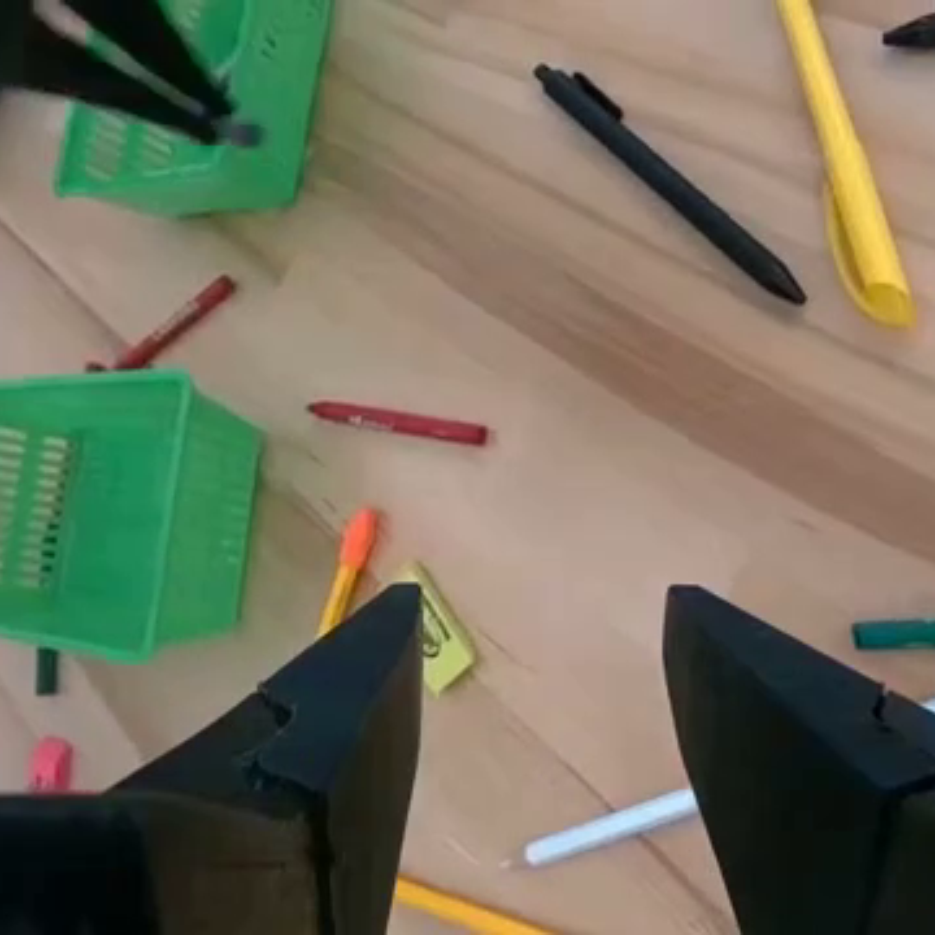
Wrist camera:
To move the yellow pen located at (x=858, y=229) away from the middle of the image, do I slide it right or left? right
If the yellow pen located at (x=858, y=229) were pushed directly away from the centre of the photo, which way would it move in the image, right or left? right
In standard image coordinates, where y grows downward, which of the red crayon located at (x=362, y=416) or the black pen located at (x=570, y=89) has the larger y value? the red crayon
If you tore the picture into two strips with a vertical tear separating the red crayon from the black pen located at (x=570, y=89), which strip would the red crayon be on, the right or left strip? left
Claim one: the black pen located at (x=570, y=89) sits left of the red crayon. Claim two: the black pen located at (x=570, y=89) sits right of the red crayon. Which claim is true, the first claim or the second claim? the second claim
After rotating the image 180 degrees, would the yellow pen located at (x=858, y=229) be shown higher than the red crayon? no
